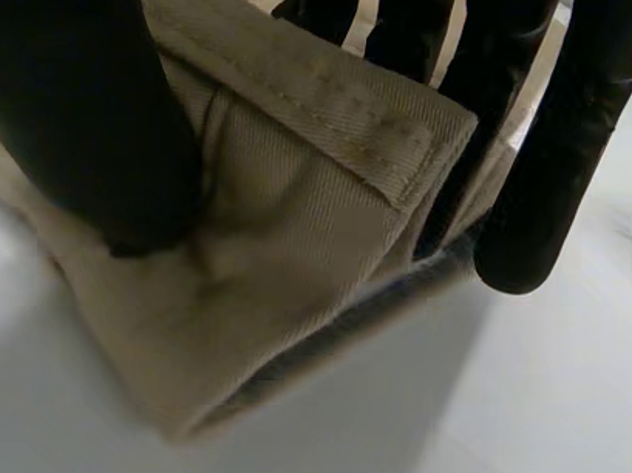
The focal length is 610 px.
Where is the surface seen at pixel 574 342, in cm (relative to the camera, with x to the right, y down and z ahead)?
(7.8, 3.2, 18.2)

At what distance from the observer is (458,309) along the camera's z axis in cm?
17.0

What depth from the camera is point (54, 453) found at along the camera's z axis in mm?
99

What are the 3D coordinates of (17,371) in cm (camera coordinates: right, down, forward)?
(-5.3, 2.4, 10.7)

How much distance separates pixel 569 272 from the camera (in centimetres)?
21.0

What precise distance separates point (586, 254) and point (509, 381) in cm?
9.0

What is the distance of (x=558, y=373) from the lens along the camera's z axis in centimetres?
16.8

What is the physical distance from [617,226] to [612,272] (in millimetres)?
40

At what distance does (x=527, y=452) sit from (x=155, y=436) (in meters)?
0.088

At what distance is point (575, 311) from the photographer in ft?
0.637

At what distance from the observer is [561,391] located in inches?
6.39

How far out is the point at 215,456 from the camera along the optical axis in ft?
0.359

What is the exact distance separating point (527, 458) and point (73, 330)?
10.5 cm

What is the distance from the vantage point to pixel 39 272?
12.4 cm

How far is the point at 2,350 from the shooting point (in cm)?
10.8

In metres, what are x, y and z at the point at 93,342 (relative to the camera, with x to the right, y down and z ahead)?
(-0.042, 0.020, 0.116)
